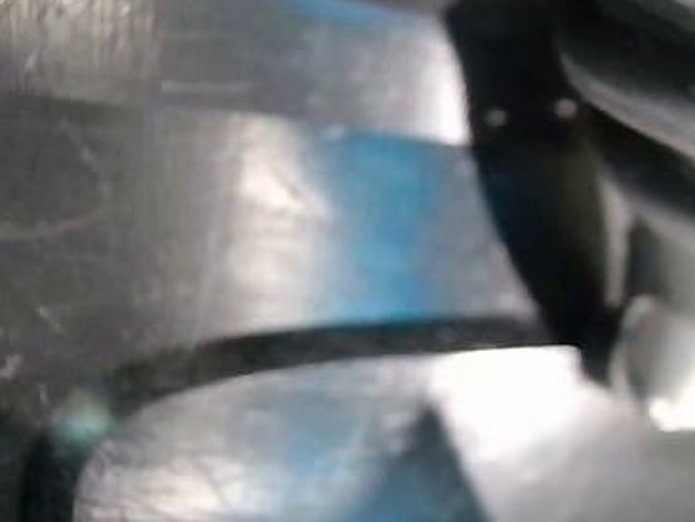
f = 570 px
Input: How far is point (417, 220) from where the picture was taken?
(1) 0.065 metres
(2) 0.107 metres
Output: 2
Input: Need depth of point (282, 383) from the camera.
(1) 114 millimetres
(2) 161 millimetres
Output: 1
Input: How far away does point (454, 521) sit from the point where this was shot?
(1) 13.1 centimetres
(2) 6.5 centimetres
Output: 1
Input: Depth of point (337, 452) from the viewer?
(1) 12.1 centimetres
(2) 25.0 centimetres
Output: 1
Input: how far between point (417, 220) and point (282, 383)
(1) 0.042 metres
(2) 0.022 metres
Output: 1
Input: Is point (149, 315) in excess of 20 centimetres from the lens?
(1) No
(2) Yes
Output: 1
